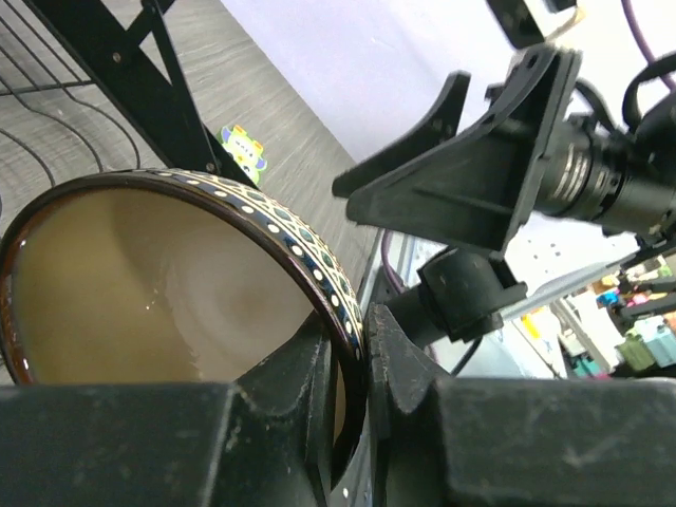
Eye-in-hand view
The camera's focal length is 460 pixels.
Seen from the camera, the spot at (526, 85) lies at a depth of 206 millimetres.
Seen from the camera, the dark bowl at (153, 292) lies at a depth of 161 millimetres.
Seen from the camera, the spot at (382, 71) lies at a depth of 648 millimetres.
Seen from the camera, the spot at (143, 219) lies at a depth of 138 millimetres.
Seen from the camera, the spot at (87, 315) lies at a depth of 152 millimetres.
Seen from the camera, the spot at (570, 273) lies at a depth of 455 millimetres.
